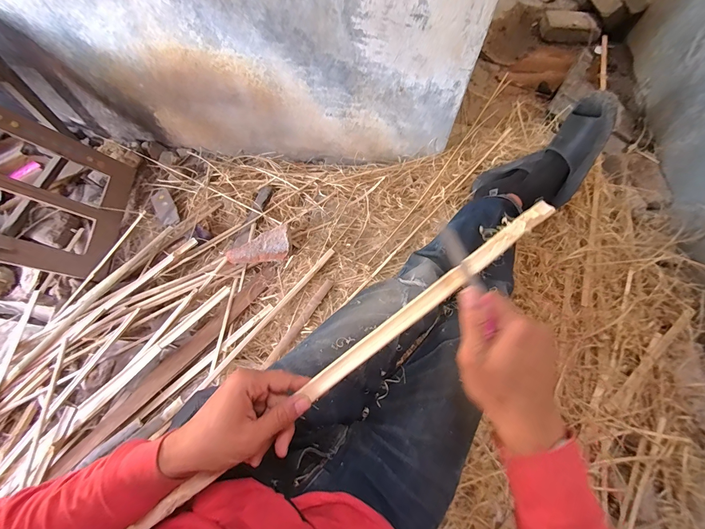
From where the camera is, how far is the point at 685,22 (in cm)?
99.6

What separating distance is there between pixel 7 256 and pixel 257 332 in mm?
640

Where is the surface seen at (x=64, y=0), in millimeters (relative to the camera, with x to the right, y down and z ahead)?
(-629, -576, 691)

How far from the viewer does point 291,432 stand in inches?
12.63

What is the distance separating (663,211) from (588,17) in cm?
84.2

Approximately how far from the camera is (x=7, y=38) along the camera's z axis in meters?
0.818

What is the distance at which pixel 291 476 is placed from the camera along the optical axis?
391 mm

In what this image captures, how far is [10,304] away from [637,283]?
1.744 m

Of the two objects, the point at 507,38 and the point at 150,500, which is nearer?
the point at 150,500

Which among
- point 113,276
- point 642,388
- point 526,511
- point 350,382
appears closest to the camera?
point 526,511

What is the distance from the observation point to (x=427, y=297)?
13.02 inches

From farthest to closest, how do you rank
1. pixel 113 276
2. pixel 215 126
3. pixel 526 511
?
1. pixel 215 126
2. pixel 113 276
3. pixel 526 511

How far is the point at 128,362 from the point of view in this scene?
0.816 meters

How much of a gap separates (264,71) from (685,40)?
4.238 ft

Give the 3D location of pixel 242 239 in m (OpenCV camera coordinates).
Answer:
(-0.333, -0.076, 0.962)

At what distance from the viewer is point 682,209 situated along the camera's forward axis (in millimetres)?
902

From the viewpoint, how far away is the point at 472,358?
0.947ft

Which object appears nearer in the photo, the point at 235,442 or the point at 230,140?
the point at 235,442

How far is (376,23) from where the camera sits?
2.118ft

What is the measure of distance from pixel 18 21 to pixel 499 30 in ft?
5.061

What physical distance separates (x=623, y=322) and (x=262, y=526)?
89.8 cm

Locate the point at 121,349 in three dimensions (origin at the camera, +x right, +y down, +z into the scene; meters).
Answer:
(-0.604, 0.222, 0.828)

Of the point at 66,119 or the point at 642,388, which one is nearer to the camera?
the point at 642,388
